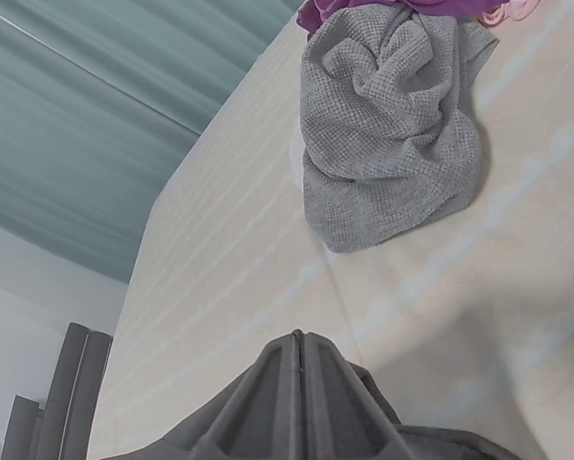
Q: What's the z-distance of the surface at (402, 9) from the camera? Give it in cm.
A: The depth of the surface at (402, 9) is 19.4 cm.
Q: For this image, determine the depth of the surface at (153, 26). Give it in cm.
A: From where the picture was taken, the surface at (153, 26) is about 112.3 cm away.
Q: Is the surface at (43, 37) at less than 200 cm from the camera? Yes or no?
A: Yes.
